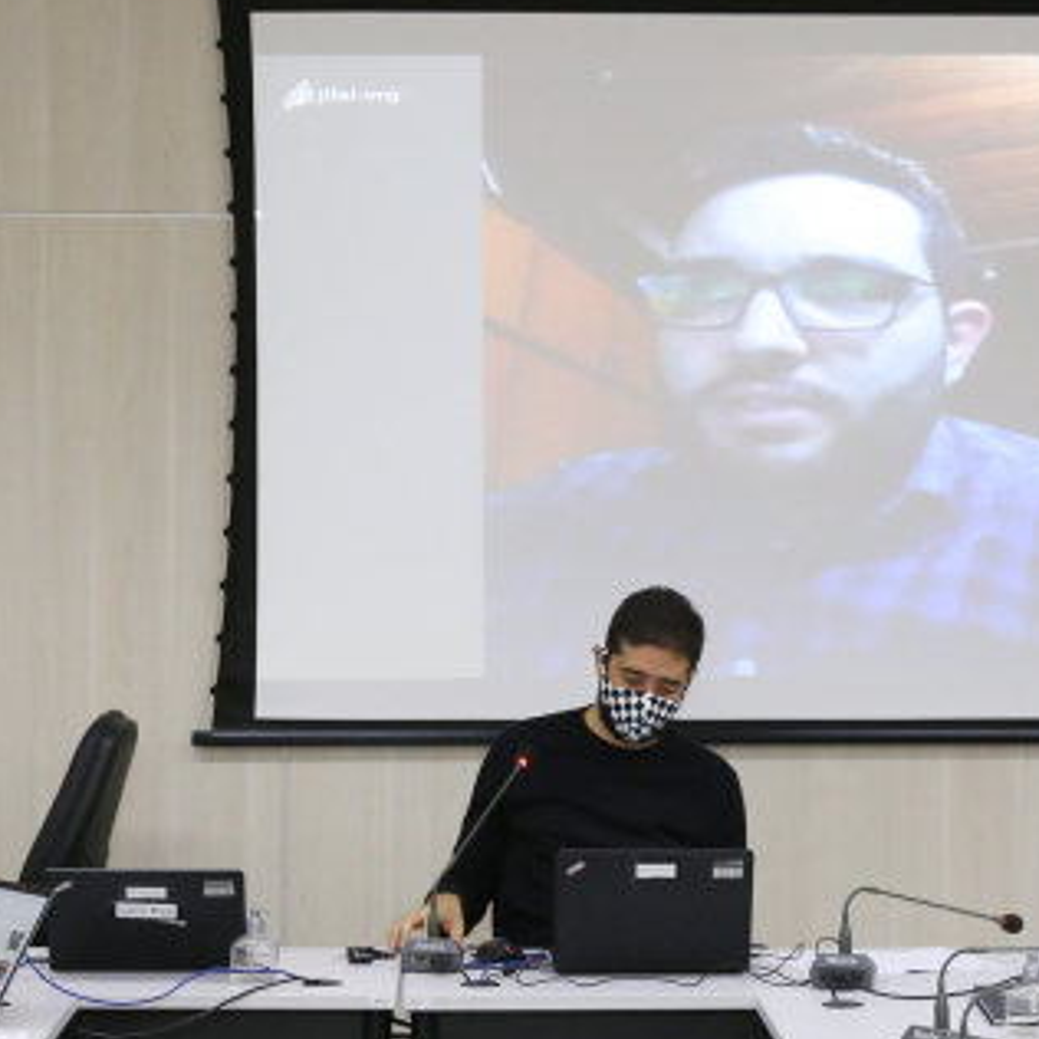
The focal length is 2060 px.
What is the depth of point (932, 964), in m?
3.57
